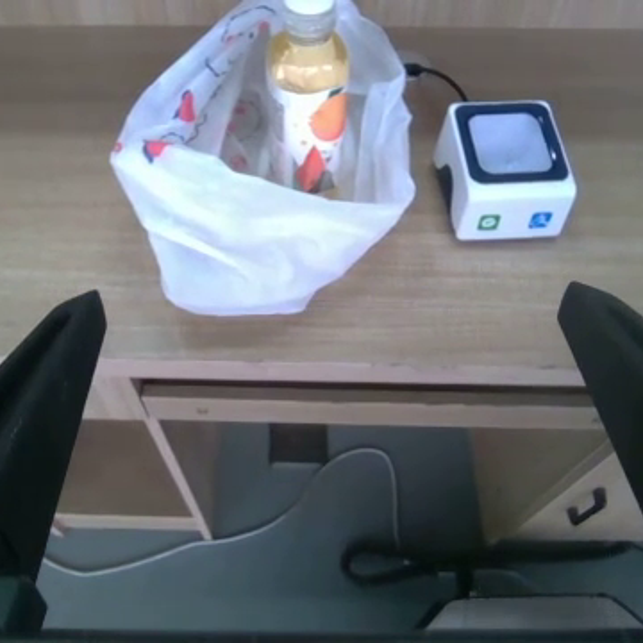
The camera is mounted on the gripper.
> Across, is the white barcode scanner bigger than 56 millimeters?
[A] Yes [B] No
A
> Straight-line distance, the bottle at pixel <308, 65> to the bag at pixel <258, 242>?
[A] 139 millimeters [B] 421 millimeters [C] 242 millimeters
A
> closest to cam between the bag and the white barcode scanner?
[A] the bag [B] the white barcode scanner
A
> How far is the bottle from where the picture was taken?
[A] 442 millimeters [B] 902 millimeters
A
